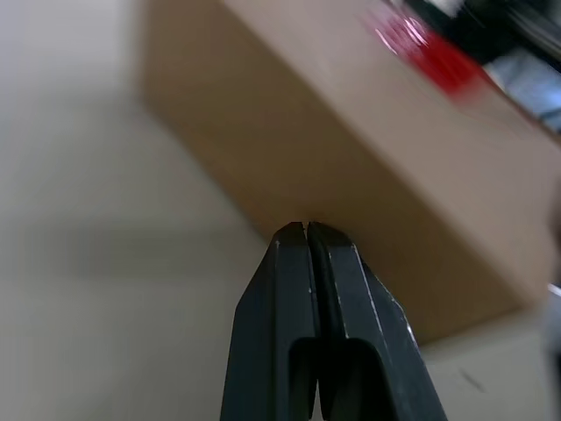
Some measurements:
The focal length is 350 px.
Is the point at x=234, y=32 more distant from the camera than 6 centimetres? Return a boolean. True
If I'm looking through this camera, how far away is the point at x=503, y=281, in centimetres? ~6.9 centimetres
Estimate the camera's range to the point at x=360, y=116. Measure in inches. ~3.1 inches
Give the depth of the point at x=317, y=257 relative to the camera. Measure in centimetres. ~7.2 centimetres
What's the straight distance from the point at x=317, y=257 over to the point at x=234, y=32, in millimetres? ~62 millimetres
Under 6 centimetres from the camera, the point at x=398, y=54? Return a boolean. False
